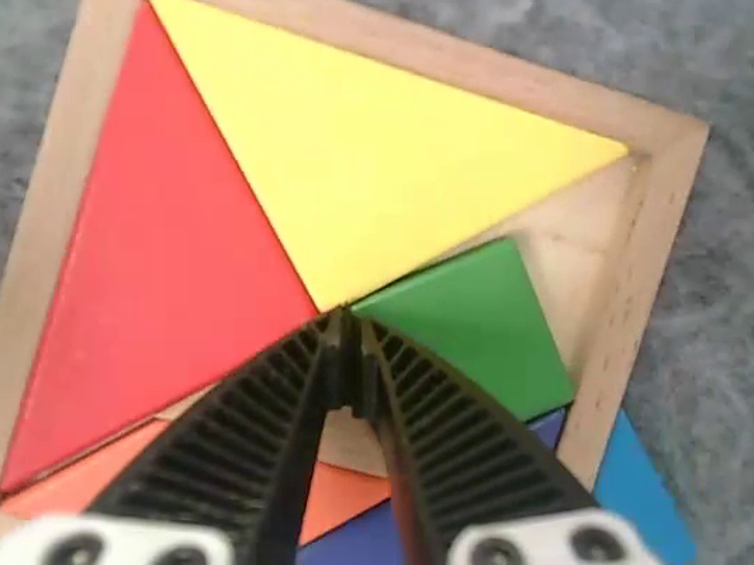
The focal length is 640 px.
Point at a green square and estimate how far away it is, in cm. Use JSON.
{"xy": [476, 318], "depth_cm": 12.7}
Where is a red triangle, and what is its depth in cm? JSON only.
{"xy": [152, 255], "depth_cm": 12.4}
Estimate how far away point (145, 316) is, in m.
0.124
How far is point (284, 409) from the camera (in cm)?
9.8
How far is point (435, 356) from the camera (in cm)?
10.6
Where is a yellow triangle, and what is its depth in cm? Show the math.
Pixel: (363, 142)
Edge pixels: (312, 297), (389, 66)
Apparent span = sqrt((389 - 312)^2 + (297 - 66)^2) = 243 px
Physical span: about 4.8 cm
Distance from the camera = focal length * physical span / apparent span = 640 * 4.8 / 243 = 12.6 cm
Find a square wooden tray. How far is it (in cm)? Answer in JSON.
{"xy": [657, 243], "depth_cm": 13.2}
